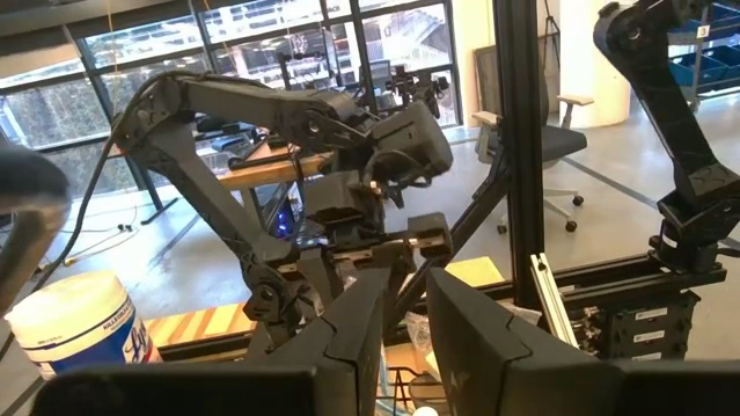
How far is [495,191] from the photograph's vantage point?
18.35 inches

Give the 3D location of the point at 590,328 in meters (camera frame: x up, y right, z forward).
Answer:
(-0.184, 0.336, 0.563)

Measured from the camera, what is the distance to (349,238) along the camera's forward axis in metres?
0.357

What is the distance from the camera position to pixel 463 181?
11.091 ft

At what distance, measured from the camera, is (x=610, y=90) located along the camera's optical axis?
380.8cm

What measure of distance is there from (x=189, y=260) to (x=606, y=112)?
4.271m

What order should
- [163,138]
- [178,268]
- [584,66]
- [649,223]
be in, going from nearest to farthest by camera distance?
[163,138]
[649,223]
[178,268]
[584,66]

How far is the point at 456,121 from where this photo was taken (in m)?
4.080

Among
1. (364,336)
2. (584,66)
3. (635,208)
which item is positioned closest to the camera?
(364,336)

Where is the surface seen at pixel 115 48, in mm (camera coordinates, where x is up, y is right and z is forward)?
(1774, -2826, 4159)

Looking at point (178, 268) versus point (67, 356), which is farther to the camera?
point (178, 268)

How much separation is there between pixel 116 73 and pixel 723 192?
5272mm

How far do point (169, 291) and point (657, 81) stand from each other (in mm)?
2837

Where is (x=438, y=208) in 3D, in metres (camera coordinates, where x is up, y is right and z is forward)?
(-0.001, 0.547, 2.997)

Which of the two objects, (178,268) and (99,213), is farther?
(99,213)

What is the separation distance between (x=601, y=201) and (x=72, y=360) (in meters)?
2.951

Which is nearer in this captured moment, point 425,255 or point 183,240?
point 425,255

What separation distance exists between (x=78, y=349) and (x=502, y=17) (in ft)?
1.881

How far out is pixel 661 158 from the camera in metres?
3.057

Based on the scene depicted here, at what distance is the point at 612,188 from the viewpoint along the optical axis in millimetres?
2738

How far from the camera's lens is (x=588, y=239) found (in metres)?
2.201

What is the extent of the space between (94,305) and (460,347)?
46.6 centimetres

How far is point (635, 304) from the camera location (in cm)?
52.8
